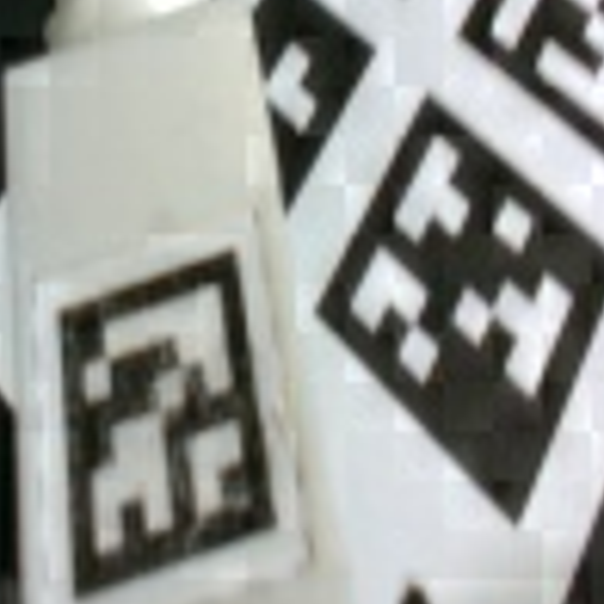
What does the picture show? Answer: It shows a blurry close-up of black-and-white blocky markers, one of them on an off-white piece in front of a white sheet or board.
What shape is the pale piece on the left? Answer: It looks like a tall, roughly rectangular piece.
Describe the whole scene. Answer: Several black-and-white square-patterned markers fill a blurry close-up view. One is on a pale, off-white piece at the left, while others sit at an angle on a white surface to the right. Some of the markers are cut off by the edges of the photo.
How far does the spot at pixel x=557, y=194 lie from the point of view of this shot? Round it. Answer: about 23 centimetres
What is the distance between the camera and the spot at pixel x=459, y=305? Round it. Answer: about 22 centimetres
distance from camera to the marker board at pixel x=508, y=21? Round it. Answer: about 25 centimetres
